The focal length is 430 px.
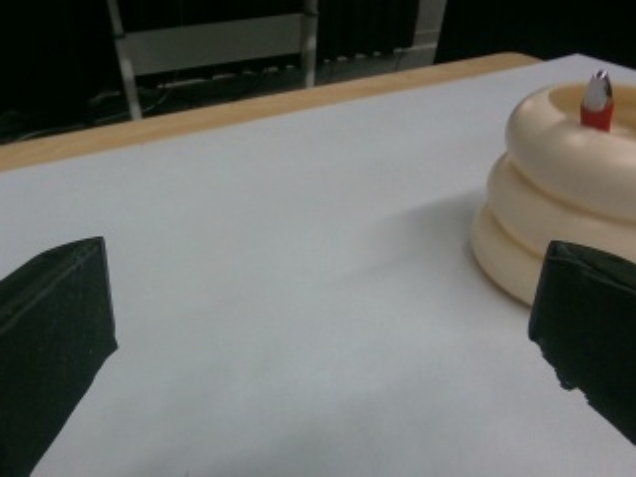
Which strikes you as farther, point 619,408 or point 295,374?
point 295,374

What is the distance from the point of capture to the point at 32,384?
62mm

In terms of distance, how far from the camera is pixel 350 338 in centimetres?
22.7

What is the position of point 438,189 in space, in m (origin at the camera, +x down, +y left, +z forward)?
(-0.038, -0.092, 0.342)

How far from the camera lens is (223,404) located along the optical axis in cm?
19.3

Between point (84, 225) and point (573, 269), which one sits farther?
point (84, 225)

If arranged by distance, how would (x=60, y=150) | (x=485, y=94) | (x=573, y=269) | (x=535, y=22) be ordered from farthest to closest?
(x=535, y=22) → (x=485, y=94) → (x=60, y=150) → (x=573, y=269)

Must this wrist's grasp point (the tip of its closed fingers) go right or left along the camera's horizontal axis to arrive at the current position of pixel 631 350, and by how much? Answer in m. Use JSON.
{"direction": "right", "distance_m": 0.049}

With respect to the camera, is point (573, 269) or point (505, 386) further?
point (505, 386)

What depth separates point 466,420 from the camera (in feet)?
0.65

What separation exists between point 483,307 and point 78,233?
0.26m

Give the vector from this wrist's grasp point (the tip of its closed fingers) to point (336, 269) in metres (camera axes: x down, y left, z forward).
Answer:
(0.011, -0.011, 0.153)

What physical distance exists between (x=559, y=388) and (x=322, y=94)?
1.370 feet

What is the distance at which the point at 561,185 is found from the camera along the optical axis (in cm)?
20.3

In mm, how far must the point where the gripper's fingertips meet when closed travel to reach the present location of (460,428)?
126

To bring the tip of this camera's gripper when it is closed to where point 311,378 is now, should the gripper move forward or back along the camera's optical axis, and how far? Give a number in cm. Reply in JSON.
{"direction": "forward", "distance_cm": 9.3}

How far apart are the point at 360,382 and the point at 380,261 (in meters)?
0.09

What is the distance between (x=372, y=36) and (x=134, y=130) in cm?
231.4

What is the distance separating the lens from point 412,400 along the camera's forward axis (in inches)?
7.94

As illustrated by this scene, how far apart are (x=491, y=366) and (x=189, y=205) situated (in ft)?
0.71

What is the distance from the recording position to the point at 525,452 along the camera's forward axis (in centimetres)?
18.7

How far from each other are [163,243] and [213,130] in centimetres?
16.8

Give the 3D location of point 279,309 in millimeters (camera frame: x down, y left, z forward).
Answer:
(39, 22, 238)

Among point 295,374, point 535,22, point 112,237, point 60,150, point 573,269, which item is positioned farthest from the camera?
point 535,22

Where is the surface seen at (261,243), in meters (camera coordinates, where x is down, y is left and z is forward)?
(0.003, 0.038, 0.281)

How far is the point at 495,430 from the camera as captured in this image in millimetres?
194

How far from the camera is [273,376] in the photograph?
8.12 inches
